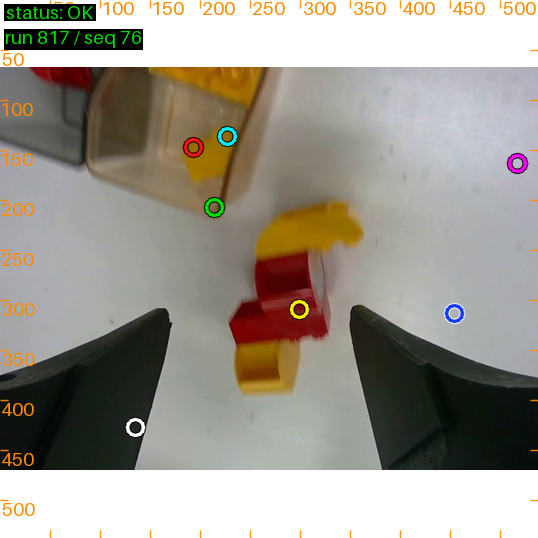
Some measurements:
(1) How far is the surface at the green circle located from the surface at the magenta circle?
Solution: It comes to 0.177m.
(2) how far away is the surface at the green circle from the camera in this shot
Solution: Roughly 0.172m.
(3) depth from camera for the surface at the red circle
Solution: About 0.195m from the camera.
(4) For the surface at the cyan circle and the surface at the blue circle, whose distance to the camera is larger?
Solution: Looks like the surface at the blue circle.
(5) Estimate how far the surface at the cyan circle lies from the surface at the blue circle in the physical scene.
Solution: My estimate is 0.193m.
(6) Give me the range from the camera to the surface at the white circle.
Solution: It's 0.113m away.
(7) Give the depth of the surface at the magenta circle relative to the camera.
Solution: Roughly 0.192m from the viewpoint.
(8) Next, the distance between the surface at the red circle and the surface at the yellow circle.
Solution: Somewhere around 0.114m.
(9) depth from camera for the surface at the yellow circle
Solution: I'd say 0.190m.
